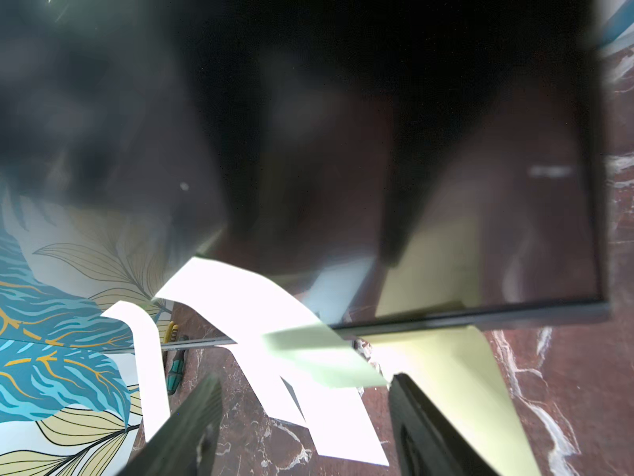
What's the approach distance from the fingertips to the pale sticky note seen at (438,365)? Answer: about 13 mm
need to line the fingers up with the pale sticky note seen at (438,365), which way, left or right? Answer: right
